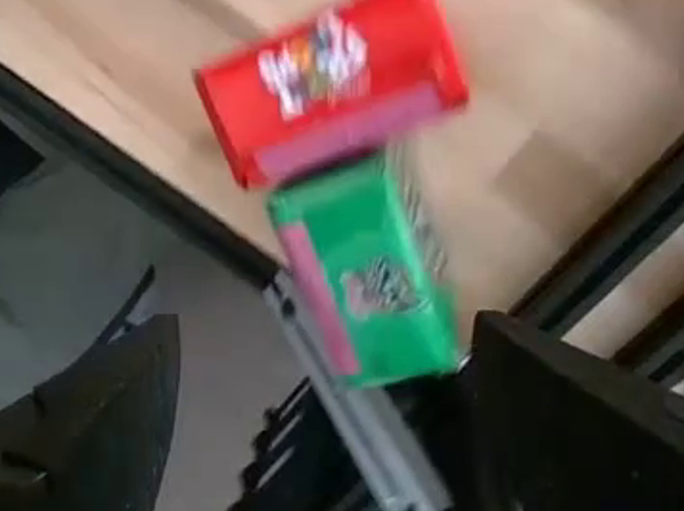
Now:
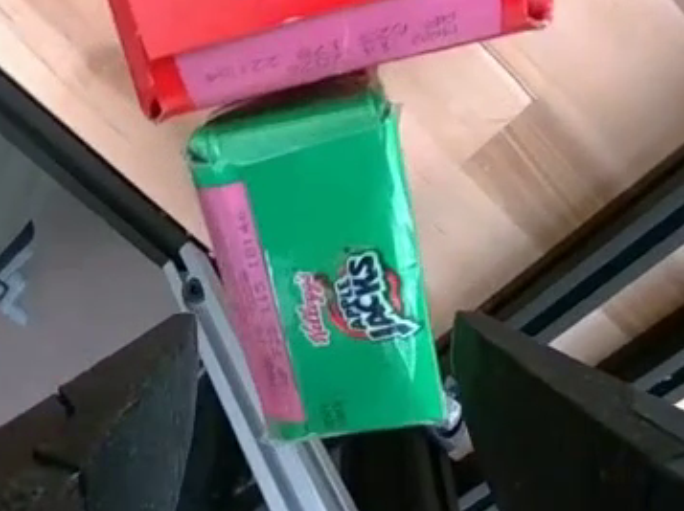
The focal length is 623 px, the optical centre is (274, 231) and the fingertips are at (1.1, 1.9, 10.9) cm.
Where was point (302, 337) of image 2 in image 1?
[351, 316]
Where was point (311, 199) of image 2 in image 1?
[345, 228]
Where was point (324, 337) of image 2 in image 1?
[365, 315]
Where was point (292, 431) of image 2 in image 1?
[353, 380]
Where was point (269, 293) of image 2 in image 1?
[327, 291]
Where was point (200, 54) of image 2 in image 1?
[268, 151]
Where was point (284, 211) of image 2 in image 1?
[331, 238]
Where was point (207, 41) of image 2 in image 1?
[271, 144]
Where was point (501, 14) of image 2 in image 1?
[437, 105]
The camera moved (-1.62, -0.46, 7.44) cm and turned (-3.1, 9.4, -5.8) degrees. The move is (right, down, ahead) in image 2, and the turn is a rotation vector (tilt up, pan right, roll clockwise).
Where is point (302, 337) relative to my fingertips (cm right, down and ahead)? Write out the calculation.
In image 1: (351, 316)
Lens distortion: small
Corrected for the turn = (351, 316) rotated by (3.1, -9.4, 5.8) degrees = (241, 284)
Disparity in x = 241 - 302 = -61 px
Pixels from centre = 241 - 274 = -33 px
Depth = (focal length × move right - pixels from centre × move ahead) / disparity = (623 × (-1.62) - (-33) × 7.44) / (-61) = (-1009.26 - (-245.52)) / (-61) = -763.74 / (-61) = 12.5 cm
Right of the camera = (x - centre x) × depth / focal length = (302 - 274) × 12.5 / 623 = 0.6 cm
Down from the camera = (y - centre y) × depth / focal length = (337 - 231) × 12.5 / 623 = 2.1 cm
From the fingertips = (right, down, depth) - fingertips = (0.6, 2.1, 12.5) - (1.1, 1.9, 10.9) = (-0.5, 0.2, 1.6) cm
If I closed now, would that point be between the fingertips? maybe
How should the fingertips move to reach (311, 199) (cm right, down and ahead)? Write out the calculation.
In image 1: (345, 228)
Lens distortion: small
Corrected for the turn = (345, 228) rotated by (3.1, -9.4, 5.8) degrees = (244, 196)
Disparity in x = 244 - 311 = -67 px
Pixels from centre = 244 - 274 = -30 px
Depth = (focal length × move right - pixels from centre × move ahead) / disparity = (623 × (-1.62) - (-30) × 7.44) / (-67) = (-1009.26 - (-223.2)) / (-67) = -786.06 / (-67) = 11.7 cm
Right of the camera = (x - centre x) × depth / focal length = (311 - 274) × 11.7 / 623 = 0.7 cm
Down from the camera = (y - centre y) × depth / focal length = (199 - 231) × 11.7 / 623 = -0.6 cm
From the fingertips = (right, down, depth) - fingertips = (0.7, -0.6, 11.7) - (1.1, 1.9, 10.9) = (-0.4, -2.5, 0.8) cm
If I closed now, would that point be between the fingertips? no
